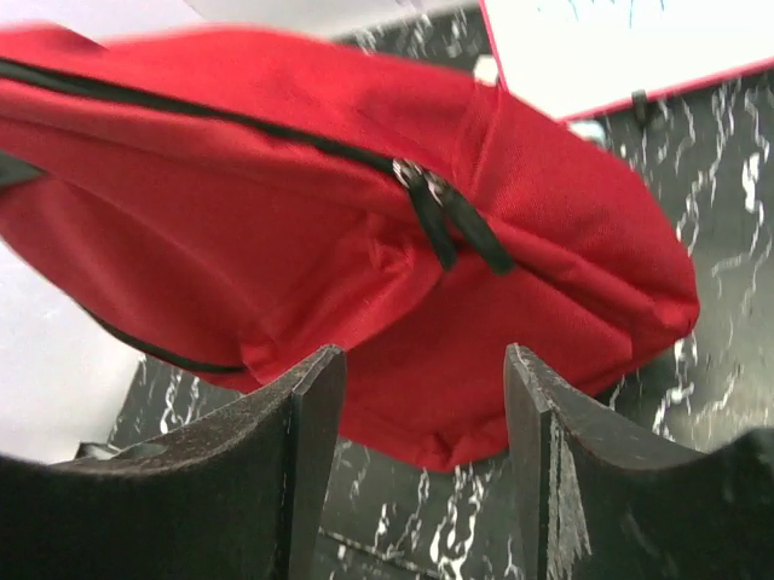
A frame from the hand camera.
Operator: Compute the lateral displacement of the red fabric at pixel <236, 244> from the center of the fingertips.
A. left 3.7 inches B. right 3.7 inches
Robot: A
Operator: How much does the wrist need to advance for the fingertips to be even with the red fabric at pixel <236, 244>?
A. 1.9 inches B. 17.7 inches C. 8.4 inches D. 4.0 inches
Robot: D
